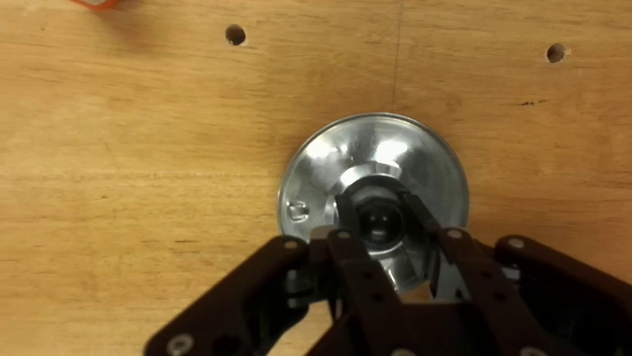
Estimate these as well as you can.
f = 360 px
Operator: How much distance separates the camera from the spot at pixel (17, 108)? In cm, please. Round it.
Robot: 19 cm
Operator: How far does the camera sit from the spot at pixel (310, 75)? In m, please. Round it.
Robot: 0.18 m
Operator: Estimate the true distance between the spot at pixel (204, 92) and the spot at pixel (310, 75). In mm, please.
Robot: 55 mm
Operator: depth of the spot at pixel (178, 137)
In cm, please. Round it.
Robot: 19 cm
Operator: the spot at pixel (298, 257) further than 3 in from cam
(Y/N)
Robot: Y
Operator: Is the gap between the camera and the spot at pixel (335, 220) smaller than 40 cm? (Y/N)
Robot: Y
